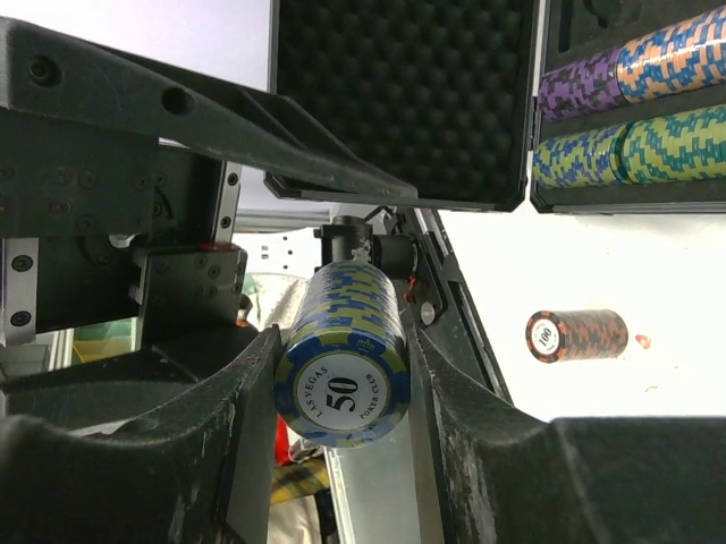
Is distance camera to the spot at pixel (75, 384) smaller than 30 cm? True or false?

true

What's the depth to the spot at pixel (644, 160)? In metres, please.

0.26 m or so.

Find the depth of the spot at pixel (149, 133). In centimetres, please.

The spot at pixel (149, 133) sits about 13 cm away.

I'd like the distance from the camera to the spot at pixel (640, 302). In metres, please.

Around 0.33 m.

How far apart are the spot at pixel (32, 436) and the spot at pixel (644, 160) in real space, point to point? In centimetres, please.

I get 31 cm.

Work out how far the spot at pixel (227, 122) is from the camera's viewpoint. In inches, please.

Depth: 5 in.

